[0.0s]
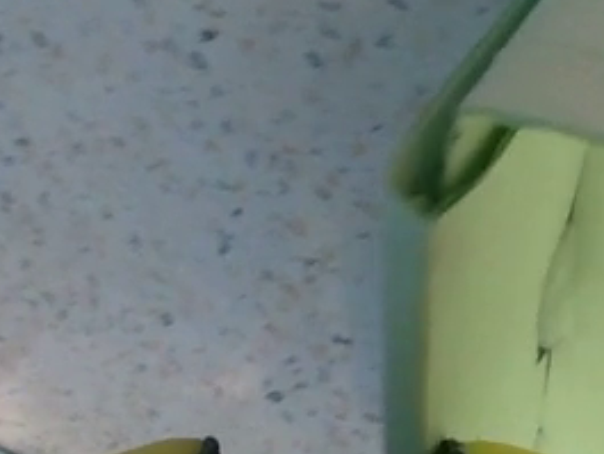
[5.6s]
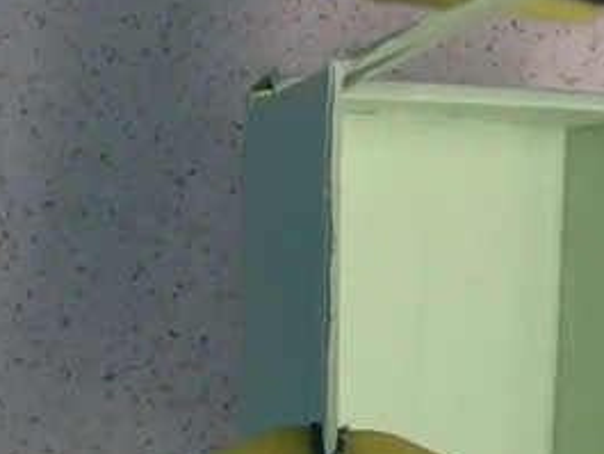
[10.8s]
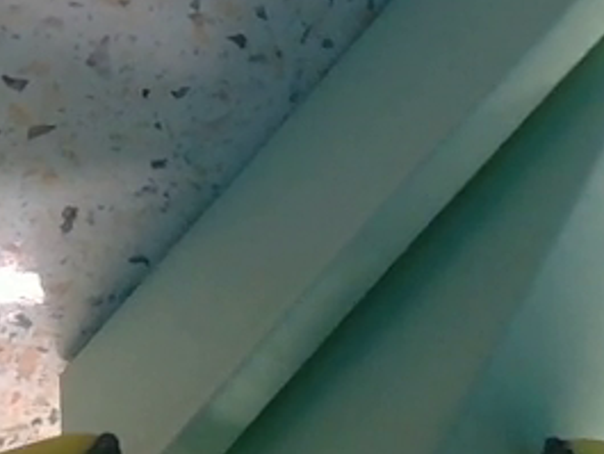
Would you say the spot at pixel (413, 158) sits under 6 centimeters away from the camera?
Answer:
nope
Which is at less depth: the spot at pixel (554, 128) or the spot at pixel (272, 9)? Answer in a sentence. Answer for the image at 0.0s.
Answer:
The closer one is the spot at pixel (554, 128).
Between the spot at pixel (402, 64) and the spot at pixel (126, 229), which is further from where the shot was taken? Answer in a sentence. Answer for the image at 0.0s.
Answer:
That's the spot at pixel (126, 229).
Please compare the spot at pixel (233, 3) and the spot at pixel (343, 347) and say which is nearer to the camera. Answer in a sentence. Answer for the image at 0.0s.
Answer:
Pretty sure it's the spot at pixel (233, 3).
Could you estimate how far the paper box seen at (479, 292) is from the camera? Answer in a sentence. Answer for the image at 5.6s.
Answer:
It's about 25.8 centimeters away.
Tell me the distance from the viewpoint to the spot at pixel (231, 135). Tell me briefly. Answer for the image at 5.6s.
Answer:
32.7 centimeters, roughly.
